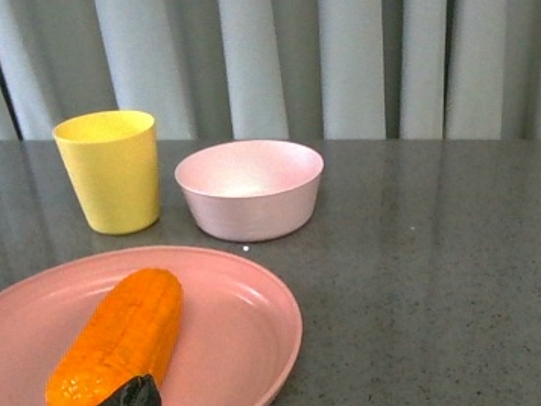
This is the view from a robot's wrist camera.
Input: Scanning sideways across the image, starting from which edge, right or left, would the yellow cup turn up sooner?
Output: Left.
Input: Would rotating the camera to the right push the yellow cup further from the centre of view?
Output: Yes.
